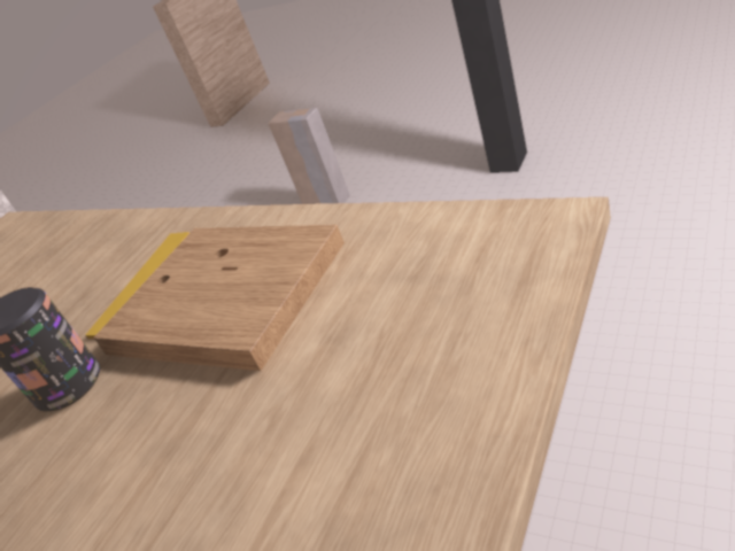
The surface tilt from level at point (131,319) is 0 deg.
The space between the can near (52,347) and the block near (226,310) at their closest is 1.2 cm.
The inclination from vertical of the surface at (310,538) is 90 deg.
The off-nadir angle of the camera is 55 deg.
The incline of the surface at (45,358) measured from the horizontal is 90 deg.
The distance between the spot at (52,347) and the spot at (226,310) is 16.8 cm.
